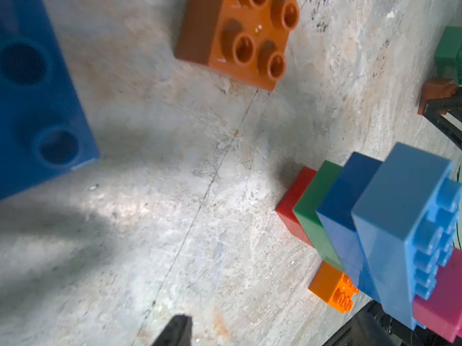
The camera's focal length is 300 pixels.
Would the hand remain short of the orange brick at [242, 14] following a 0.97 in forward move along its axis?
yes
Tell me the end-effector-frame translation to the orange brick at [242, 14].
0.4 in to the left, 3.3 in up, 1.6 in forward
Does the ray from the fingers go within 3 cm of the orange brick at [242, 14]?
no
